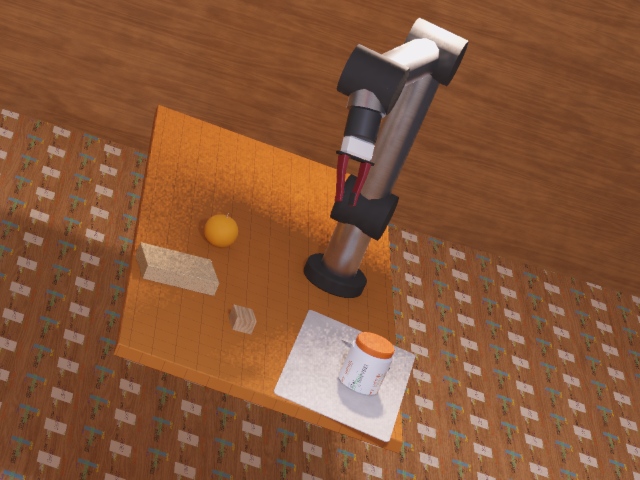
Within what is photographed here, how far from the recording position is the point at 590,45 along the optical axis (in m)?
7.754

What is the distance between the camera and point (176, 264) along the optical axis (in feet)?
17.041

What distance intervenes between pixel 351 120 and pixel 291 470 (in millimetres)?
1374

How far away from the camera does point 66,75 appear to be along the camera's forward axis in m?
7.540

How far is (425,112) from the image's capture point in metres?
5.342

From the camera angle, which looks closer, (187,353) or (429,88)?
(187,353)

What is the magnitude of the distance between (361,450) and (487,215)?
171.6cm

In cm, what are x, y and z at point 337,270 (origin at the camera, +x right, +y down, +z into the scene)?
(3.9, 6.7, 545.4)

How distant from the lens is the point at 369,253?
5741 millimetres

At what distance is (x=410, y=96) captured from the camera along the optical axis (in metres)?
5.311

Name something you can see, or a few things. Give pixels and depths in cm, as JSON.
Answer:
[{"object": "block", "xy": [242, 319], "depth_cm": 508.8}, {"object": "box", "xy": [177, 269], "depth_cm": 517.4}]

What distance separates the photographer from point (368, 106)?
508.4cm

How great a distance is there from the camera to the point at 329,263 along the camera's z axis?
545.7 cm

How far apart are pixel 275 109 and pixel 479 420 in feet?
4.451

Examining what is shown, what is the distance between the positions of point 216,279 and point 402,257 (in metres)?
2.559

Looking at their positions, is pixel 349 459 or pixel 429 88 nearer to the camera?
pixel 429 88

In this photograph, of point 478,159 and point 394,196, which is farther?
point 478,159

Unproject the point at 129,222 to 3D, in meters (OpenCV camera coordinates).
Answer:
(-0.552, -0.051, 7.163)
